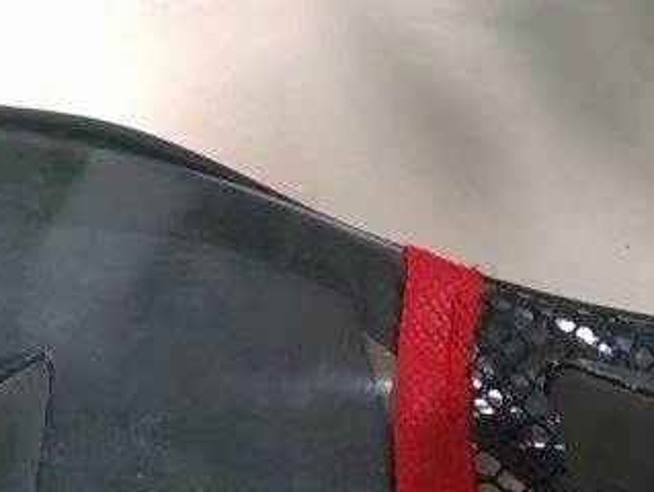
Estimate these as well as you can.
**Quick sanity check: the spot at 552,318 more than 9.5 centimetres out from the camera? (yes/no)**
yes

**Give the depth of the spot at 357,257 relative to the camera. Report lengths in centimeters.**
14.0 centimetres

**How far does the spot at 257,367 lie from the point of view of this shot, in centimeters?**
12.1 centimetres

